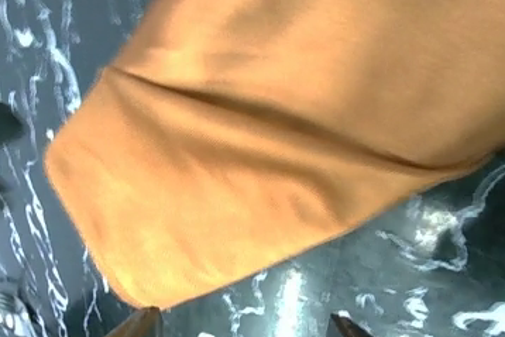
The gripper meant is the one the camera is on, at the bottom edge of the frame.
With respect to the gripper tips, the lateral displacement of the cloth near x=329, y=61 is 2.2 cm to the right.
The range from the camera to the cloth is 13.0 cm.
